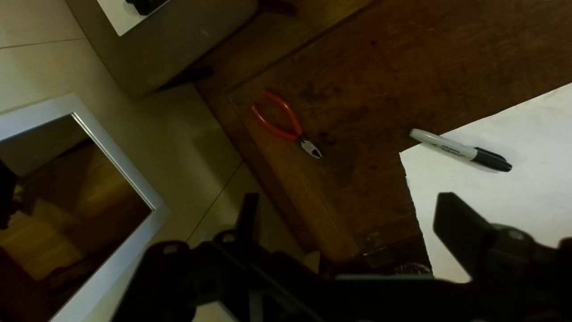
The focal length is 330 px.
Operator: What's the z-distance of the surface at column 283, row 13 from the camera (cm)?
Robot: 100.6 cm from the camera.
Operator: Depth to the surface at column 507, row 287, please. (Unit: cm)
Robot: 8.4 cm from the camera.
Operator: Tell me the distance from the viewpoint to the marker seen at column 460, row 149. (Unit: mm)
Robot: It's roughly 430 mm from the lens.
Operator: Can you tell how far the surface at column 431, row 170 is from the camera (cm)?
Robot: I'd say 46.6 cm.
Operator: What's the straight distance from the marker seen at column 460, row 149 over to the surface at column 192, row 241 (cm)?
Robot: Somewhere around 73.4 cm.
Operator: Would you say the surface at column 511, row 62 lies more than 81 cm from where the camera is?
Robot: No
